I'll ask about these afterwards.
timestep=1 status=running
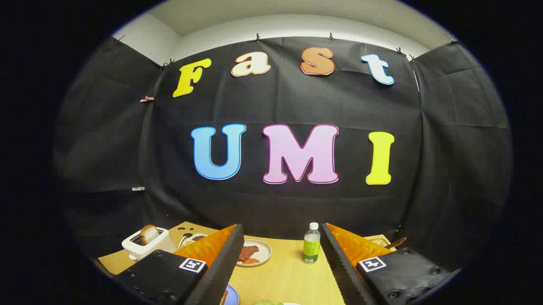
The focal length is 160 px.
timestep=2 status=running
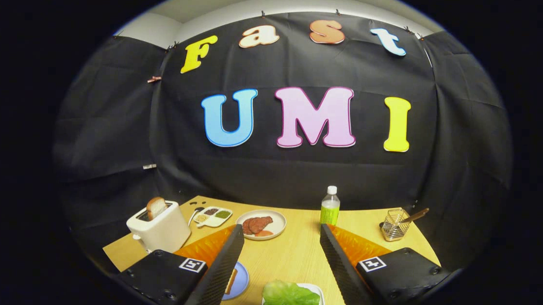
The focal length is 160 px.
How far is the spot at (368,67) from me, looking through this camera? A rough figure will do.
545 mm

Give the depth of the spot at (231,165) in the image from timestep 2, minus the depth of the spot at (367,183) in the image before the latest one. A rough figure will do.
168 mm

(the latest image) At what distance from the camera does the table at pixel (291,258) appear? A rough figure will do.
378 mm

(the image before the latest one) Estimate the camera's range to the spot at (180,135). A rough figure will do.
867 mm

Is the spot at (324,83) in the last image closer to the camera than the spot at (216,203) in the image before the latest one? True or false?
true

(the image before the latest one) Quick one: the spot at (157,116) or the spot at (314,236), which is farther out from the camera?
the spot at (157,116)

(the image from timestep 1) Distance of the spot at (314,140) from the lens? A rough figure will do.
698 mm

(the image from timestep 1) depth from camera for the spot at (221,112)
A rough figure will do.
808 mm

